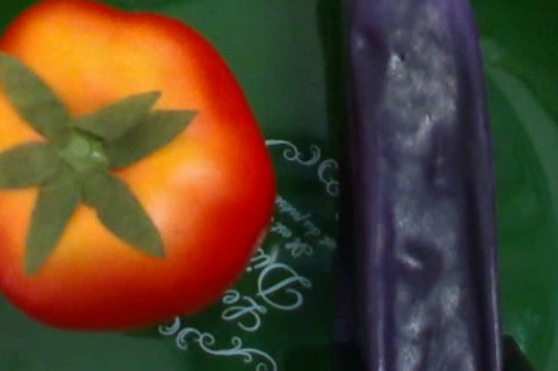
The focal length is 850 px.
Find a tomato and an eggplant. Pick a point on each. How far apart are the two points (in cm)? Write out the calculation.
Tomato: pixel (101, 232), depth ≈ 16.9 cm
Eggplant: pixel (418, 249), depth ≈ 17.5 cm
Difference in the image plane ≈ 6.4 cm
Depth difference = 17.5 − 16.9 = 0.6 cm
Distance = √(difference in the image plane² + depth difference²) = √(6.4² + 0.6²) = 6.4 cm
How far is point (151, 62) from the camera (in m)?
0.17
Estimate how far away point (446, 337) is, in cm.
17.2
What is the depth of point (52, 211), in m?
0.17
